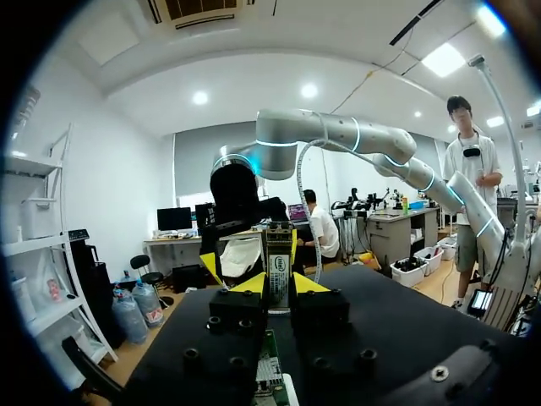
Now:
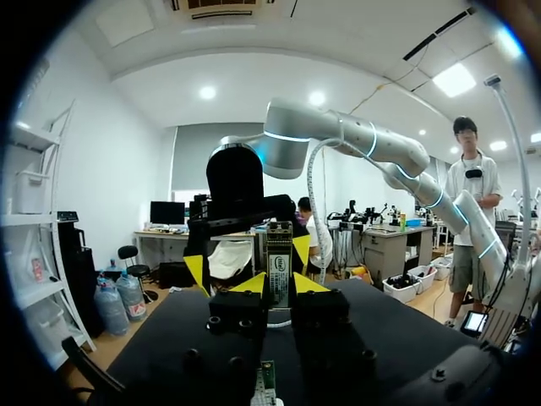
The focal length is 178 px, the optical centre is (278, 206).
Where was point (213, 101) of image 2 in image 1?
[207, 106]
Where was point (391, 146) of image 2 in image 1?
[376, 138]
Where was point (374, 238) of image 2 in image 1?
[378, 224]
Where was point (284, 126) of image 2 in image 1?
[273, 134]
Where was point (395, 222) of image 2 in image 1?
[398, 206]
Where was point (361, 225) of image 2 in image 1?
[364, 212]
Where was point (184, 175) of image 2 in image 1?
[187, 180]
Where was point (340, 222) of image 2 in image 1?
[344, 210]
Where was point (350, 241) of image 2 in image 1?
[355, 228]
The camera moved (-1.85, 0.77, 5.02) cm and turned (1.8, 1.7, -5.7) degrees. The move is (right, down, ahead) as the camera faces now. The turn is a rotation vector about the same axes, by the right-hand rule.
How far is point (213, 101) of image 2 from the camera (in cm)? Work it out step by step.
Match in image 1: (207, 106)
Lens distortion: too large to triangulate
Depth ≈ 209.1 cm
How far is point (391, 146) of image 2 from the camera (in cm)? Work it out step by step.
Match in image 1: (376, 138)
Lens distortion: too large to triangulate
Depth ≈ 35.6 cm
